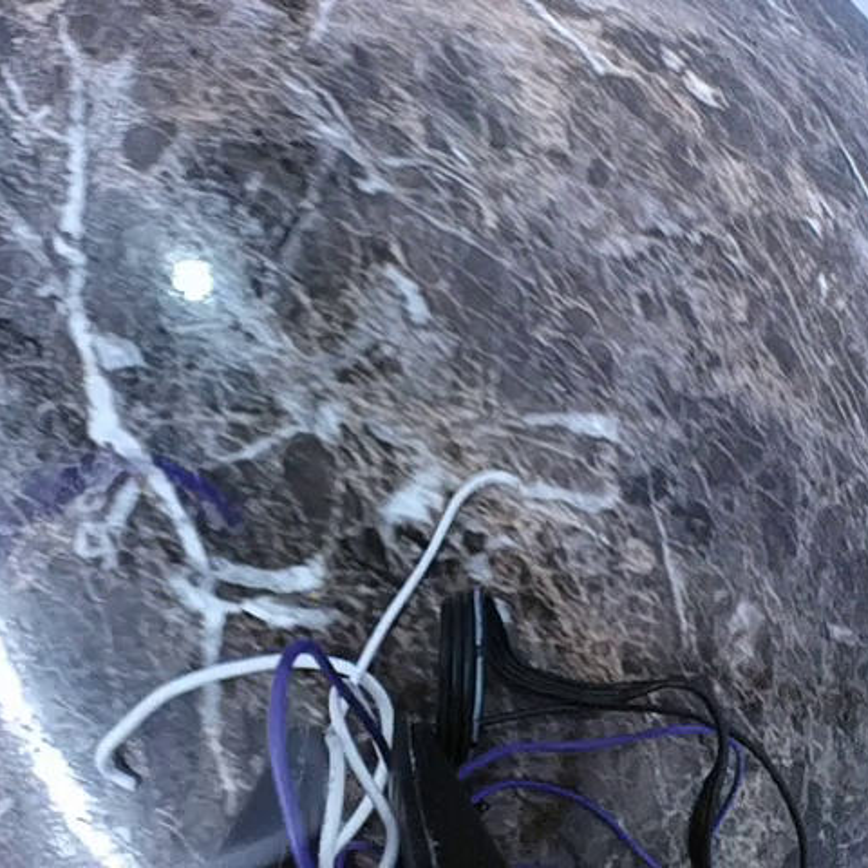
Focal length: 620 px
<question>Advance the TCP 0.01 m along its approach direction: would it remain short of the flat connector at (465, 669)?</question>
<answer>Yes.</answer>
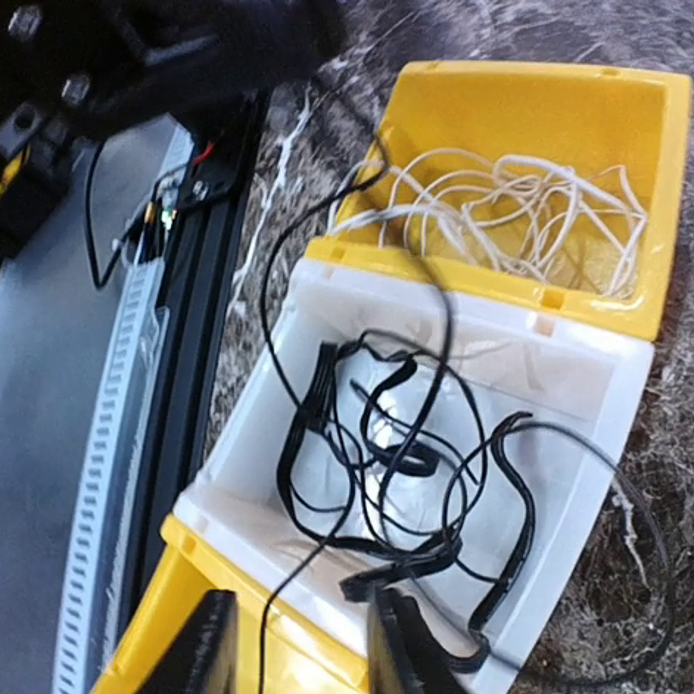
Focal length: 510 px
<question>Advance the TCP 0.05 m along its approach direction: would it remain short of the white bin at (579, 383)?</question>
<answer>Yes.</answer>
